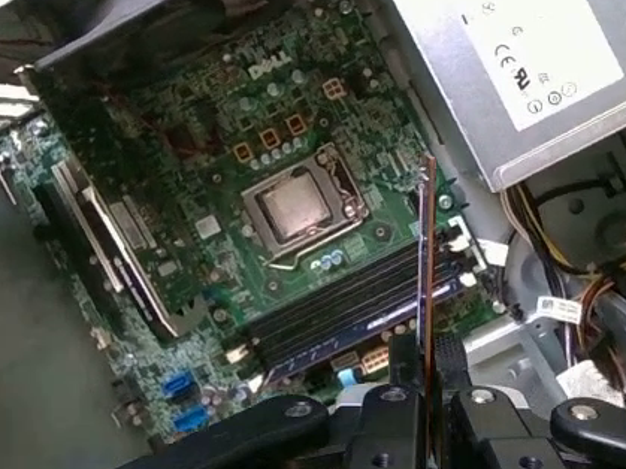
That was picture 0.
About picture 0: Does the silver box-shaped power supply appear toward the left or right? right
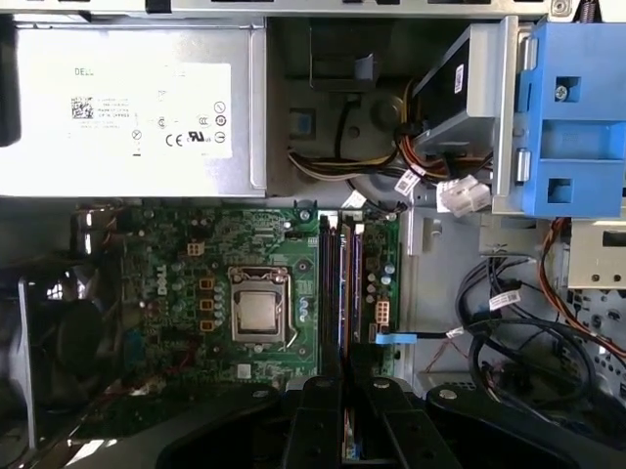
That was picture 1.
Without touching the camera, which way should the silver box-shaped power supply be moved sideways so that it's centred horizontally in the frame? right
